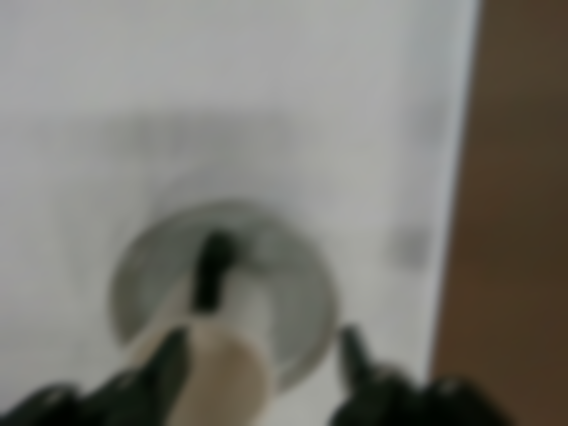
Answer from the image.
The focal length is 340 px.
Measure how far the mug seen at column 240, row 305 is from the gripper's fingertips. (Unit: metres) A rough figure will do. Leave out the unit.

0.07

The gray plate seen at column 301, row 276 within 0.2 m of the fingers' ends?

Yep

